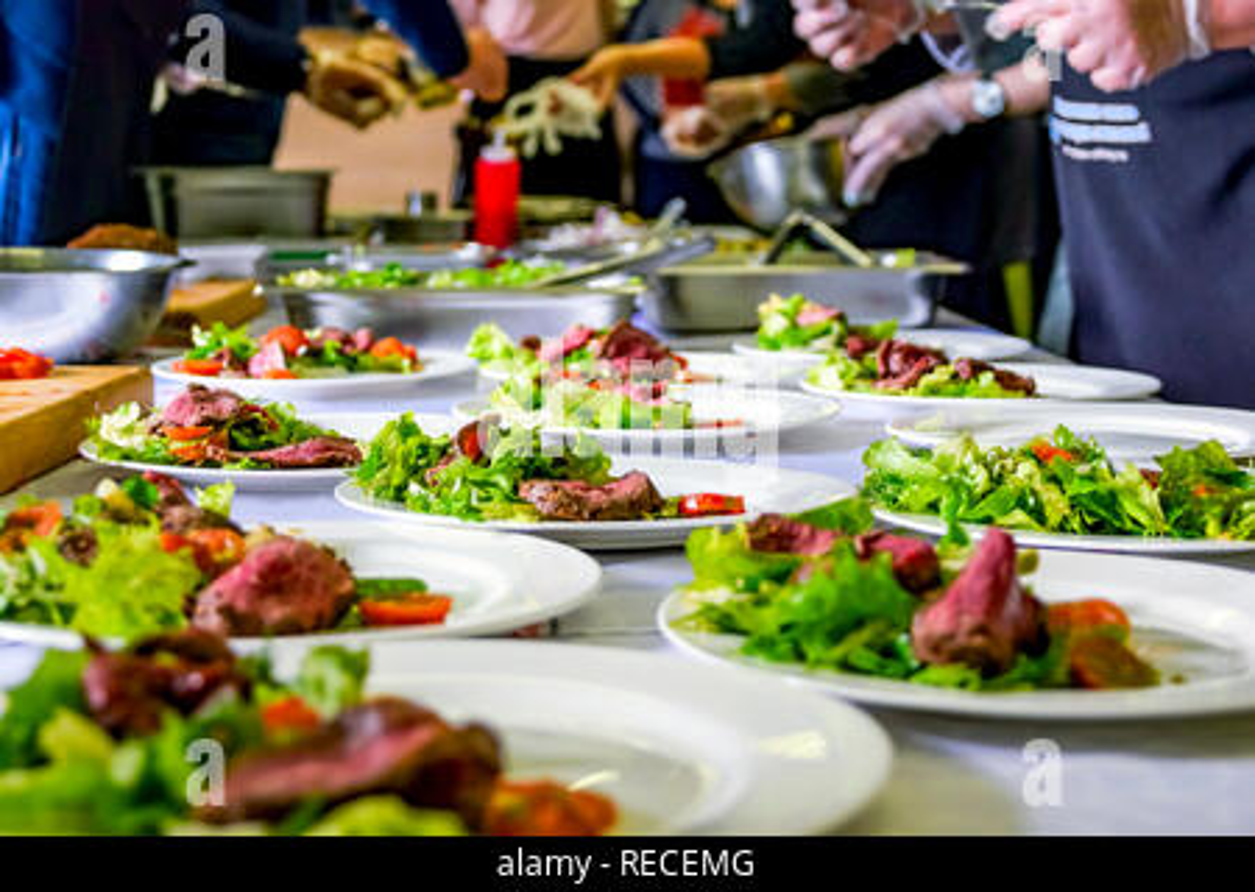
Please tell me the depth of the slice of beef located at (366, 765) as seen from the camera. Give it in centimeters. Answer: 93.4 cm, roughly.
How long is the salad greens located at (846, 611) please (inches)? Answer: That's around 7.3 in.
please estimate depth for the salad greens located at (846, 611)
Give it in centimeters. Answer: Estimated at 106.6 cm.
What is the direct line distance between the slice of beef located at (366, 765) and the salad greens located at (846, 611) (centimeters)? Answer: About 22.7 cm apart.
